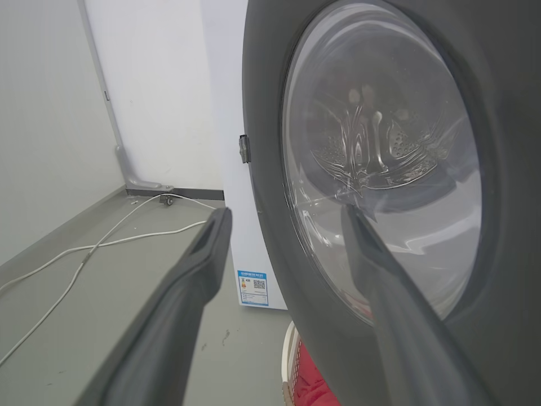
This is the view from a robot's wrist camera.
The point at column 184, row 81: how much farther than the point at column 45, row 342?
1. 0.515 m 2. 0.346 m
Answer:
2.
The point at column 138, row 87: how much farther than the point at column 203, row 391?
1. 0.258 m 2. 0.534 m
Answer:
2.
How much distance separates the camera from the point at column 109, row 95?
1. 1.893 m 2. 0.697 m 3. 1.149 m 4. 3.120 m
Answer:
3.
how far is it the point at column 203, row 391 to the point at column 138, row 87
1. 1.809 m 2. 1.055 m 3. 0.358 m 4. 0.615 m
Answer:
2.
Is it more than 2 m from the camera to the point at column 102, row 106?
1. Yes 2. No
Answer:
2.
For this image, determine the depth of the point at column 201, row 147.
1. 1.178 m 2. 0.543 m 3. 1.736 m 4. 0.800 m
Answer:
1.
